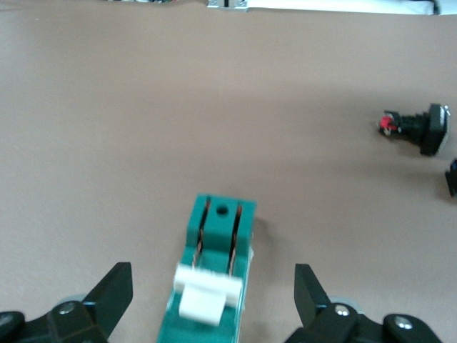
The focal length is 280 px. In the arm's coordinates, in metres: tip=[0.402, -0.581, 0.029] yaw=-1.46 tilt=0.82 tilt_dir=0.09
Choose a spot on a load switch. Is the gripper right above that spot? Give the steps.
Load switch: pixel (215, 279)
Going straight down, the gripper lands at: (213, 279)
Gap right in the picture ≈ 0.002 m
Gap up in the picture ≈ -0.003 m
Picture right, in the arm's axes = (cos(yaw), sin(yaw)) = (cos(-1.46), sin(-1.46)) = (0.111, -0.994)
Picture up, in the arm's axes = (-sin(yaw), cos(yaw)) = (0.994, 0.111)
Move = gap right × picture right + gap up × picture up = 0.002 × (0.111, -0.994) + (-0.003) × (0.994, 0.111) = (-0.003, -0.002) m
Target = tip + move = (0.402, -0.581) + (-0.003, -0.002) = (0.399, -0.583) m
Length of the move = √((-0.003)² + (-0.002)²) = 0.004 m
Lined up (within 0.02 m)? 0.004 < 0.02, so yes
